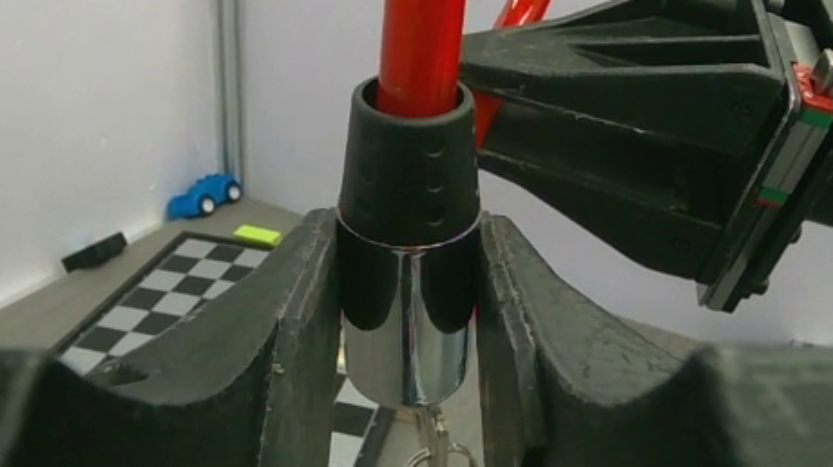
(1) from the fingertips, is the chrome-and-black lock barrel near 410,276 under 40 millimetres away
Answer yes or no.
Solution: Yes
